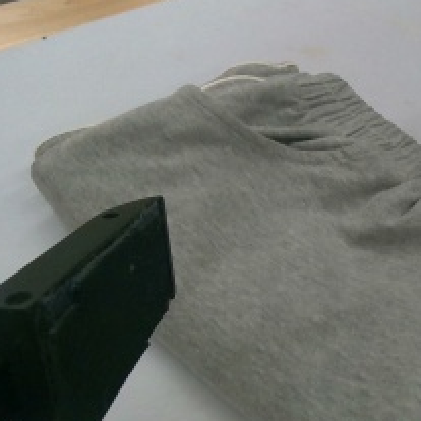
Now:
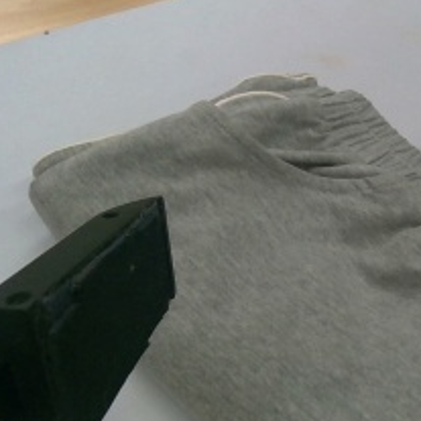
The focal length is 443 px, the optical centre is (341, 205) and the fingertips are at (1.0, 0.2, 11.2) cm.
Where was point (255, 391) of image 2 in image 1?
[240, 334]
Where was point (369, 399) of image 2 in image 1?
[346, 340]
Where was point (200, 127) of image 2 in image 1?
[185, 108]
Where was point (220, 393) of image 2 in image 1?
[208, 338]
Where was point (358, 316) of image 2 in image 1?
[337, 270]
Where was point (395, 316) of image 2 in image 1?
[372, 269]
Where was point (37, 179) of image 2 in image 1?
[37, 160]
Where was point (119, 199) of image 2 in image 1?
[113, 176]
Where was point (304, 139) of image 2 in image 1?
[283, 117]
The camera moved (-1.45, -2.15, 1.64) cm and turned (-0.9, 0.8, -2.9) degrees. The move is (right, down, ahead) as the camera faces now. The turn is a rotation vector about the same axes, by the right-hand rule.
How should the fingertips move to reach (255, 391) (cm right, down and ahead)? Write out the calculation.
In image 1: (240, 334)
Lens distortion: small
Without the rotation = (240, 334) rotated by (0.9, -0.8, 2.9) degrees = (228, 321)
Parallax in y = 321 - 391 = -70 px
Pixels from centre = 321 - 205 = 116 px
Depth = (focal length * move down - pixels from centre * move ahead) / parallax = (443 * (-2.15) - 116 * 1.64) / (-70) = (-952.45 - 190.24) / (-70) = -1142.69 / (-70) = 16.3 cm
Right of the camera = (x - centre x) * depth / focal length = (255 - 341) * 16.3 / 443 = -3.2 cm
Down from the camera = (y - centre y) * depth / focal length = (391 - 205) * 16.3 / 443 = 6.8 cm
Offset = (right, down, depth) - fingertips = (-3.2, 6.8, 16.3) - (1.0, 0.2, 11.2) = (-4.2, 6.6, 5.1) cm
Between the fingers? no
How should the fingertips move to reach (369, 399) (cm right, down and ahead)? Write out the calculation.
In image 1: (346, 340)
Lens distortion: small
Without the rotation = (346, 340) rotated by (0.9, -0.8, 2.9) degrees = (333, 332)
Parallax in y = 332 - 399 = -67 px
Pixels from centre = 332 - 205 = 127 px
Depth = (focal length * move down - pixels from centre * move ahead) / parallax = (443 * (-2.15) - 127 * 1.64) / (-67) = (-952.45 - 208.28) / (-67) = -1160.73 / (-67) = 17.3 cm
Right of the camera = (x - centre x) * depth / focal length = (369 - 341) * 17.3 / 443 = 1.1 cm
Down from the camera = (y - centre y) * depth / focal length = (399 - 205) * 17.3 / 443 = 7.6 cm
Offset = (right, down, depth) - fingertips = (1.1, 7.6, 17.3) - (1.0, 0.2, 11.2) = (0.1, 7.4, 6.1) cm
Between the fingers? no
